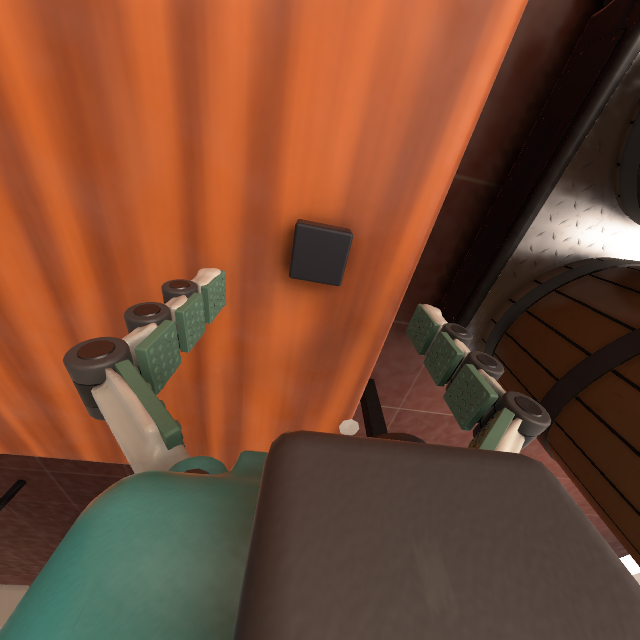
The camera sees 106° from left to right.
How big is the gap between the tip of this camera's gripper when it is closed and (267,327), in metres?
0.059

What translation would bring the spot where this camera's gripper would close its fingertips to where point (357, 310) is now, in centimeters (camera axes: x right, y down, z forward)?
(2.7, 0.3, 3.0)

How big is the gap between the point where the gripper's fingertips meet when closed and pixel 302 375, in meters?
0.091

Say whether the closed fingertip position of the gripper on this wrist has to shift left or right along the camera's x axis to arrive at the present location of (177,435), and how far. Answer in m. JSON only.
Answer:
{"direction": "left", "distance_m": 0.036}

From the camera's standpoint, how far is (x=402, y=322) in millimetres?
759

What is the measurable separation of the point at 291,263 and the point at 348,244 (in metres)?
0.036

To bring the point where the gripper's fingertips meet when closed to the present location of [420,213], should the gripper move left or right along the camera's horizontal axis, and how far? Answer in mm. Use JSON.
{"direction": "right", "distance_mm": 59}

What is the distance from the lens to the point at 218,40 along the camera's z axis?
106 mm

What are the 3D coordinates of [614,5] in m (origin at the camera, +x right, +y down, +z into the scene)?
(0.437, -0.467, 0.357)

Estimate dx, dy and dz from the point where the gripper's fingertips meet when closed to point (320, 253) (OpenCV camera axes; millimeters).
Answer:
(-1, -29, -7)

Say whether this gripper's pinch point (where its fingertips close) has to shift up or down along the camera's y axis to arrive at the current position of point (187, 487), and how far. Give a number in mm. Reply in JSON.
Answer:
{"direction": "down", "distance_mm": 36}

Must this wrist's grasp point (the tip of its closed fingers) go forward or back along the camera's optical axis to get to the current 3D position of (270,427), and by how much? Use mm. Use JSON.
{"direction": "forward", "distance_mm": 107}

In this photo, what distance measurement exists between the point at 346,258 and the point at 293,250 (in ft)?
0.105

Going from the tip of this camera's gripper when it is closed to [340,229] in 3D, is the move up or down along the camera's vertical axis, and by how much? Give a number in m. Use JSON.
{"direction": "up", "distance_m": 0.042}

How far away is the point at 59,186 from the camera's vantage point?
0.135 meters

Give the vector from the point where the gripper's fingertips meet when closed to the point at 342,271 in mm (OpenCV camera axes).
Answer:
(12, -20, -1)

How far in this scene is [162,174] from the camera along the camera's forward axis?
13.2 cm

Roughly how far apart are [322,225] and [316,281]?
33mm

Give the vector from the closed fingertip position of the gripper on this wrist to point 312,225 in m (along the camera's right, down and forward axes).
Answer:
(-0.006, -0.043, -0.014)

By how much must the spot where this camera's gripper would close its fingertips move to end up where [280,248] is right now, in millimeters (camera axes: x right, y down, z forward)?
(-27, -36, 5)
